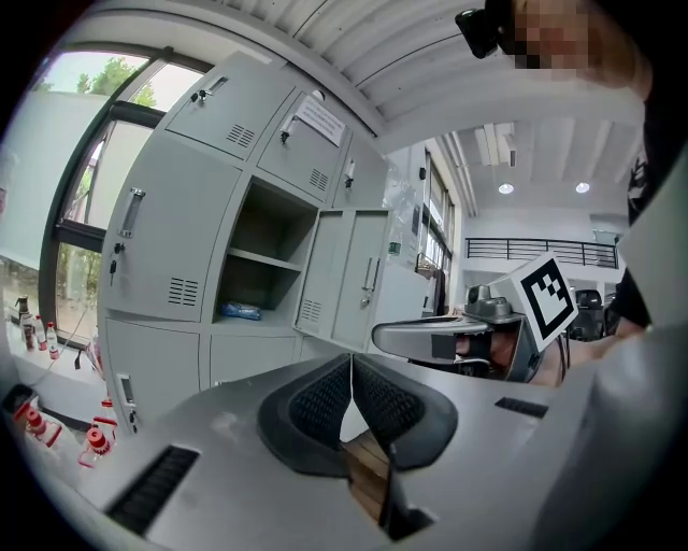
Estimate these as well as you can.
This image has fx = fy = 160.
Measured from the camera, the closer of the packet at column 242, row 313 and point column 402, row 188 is the packet at column 242, row 313.
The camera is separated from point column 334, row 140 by 54.8 cm.
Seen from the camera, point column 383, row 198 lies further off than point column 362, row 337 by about 37.0 cm.
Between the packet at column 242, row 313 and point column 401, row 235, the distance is 93.8 cm.
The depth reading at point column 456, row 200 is 487.3 cm.
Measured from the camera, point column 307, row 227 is 61.6 cm away.
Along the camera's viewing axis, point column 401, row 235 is 98.4 cm out.
